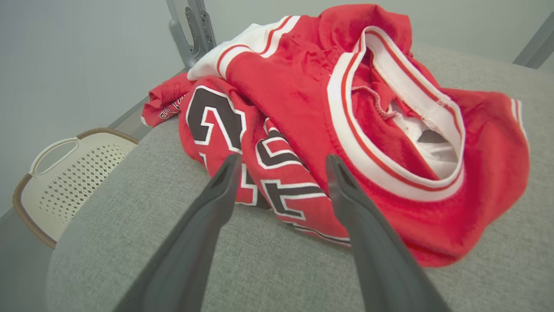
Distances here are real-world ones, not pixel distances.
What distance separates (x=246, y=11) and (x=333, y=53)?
2.008ft

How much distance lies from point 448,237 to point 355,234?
7.4 cm

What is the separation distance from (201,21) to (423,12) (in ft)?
2.15

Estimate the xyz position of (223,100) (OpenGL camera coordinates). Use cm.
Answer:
(-3.6, 3.6, -14.7)

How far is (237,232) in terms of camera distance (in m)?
0.15

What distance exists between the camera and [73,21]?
1.511ft

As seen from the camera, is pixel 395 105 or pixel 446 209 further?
pixel 395 105

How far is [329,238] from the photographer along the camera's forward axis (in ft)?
0.39

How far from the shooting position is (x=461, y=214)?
11.8 cm

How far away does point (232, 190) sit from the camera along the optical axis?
89 millimetres

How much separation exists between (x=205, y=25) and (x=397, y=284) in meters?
0.87

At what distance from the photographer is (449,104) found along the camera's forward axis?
15.7cm

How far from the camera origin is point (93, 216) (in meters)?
0.17

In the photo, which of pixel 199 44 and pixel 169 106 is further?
pixel 199 44

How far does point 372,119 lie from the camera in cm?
14.8

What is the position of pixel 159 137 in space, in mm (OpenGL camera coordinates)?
(-119, 15, -217)

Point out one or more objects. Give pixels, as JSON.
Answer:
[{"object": "pale perforated basket", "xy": [65, 173]}]

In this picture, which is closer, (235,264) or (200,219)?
(200,219)
